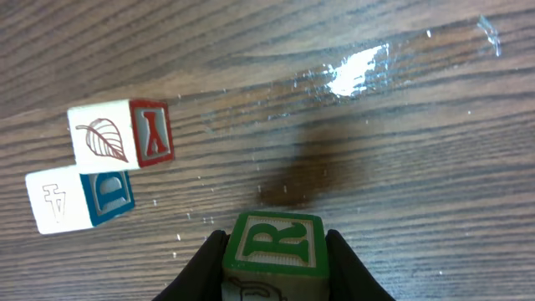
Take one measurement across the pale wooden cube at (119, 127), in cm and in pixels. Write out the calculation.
True span ≈ 2.8 cm
Opposite edges: (116, 101), (126, 169)
Span in pixels = √((126 − 116)² + (169 − 101)²) = 69 px
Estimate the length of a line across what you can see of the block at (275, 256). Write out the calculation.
True span ≈ 3.0 cm
Opposite edges: (224, 256), (327, 256)
Span in pixels = 327 − 224 = 103 px
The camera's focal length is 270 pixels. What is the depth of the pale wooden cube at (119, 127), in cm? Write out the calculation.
Depth = focal length × true span / span in pixels = 270 × 2.8 / 69 = 11.0 cm
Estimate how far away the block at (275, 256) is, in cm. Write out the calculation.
Depth = focal length × true span / span in pixels = 270 × 3.0 / 103 = 7.9 cm
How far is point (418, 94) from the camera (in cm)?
11.6
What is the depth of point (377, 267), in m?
0.13
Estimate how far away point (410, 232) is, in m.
0.12
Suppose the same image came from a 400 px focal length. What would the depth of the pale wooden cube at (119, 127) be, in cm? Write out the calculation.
Depth = focal length × true span / span in pixels = 400 × 2.8 / 69 = 16.2 cm
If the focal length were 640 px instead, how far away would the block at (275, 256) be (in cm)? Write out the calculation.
Depth = focal length × true span / span in pixels = 640 × 3.0 / 103 = 18.6 cm
